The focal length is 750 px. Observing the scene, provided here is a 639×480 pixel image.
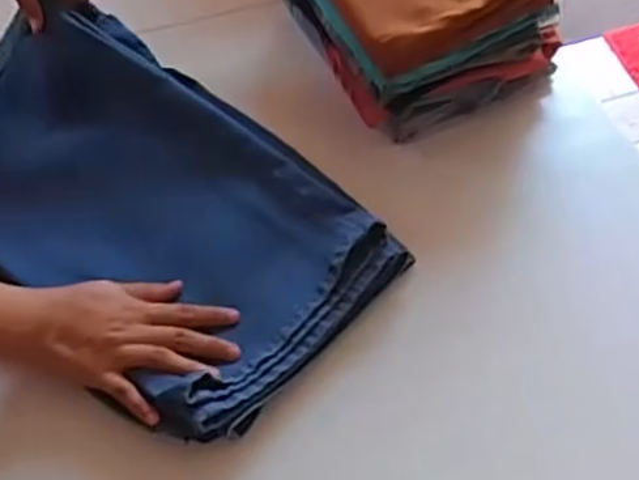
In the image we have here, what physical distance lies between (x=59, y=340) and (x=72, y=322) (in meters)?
0.017

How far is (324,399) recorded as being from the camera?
68.3 centimetres

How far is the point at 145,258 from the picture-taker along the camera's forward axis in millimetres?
711

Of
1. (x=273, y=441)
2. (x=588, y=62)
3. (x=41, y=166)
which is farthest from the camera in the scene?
(x=588, y=62)

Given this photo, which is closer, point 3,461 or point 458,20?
point 3,461

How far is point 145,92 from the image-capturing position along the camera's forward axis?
753 millimetres

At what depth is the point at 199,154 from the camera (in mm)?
731

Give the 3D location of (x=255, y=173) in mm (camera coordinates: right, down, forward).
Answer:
(-59, -62, 717)

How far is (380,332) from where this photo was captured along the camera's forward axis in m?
0.693

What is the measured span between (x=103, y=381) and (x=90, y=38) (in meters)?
0.351

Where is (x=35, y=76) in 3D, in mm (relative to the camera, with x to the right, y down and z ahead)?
(-282, -163, 787)

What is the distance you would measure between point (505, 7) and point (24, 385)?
0.526m

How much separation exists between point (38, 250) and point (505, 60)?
487 millimetres

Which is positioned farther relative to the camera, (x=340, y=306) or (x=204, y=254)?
(x=204, y=254)

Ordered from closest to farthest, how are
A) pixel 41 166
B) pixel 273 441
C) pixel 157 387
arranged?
1. pixel 157 387
2. pixel 273 441
3. pixel 41 166

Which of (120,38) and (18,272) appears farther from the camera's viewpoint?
(120,38)

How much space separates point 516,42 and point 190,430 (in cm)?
48.5

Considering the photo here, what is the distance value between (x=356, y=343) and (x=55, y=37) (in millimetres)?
430

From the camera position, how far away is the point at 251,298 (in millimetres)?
666

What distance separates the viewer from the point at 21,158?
2.477ft

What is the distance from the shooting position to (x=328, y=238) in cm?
67.8

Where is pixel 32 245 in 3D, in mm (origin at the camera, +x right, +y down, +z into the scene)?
(-261, 5, 717)

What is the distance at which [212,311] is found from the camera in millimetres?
653
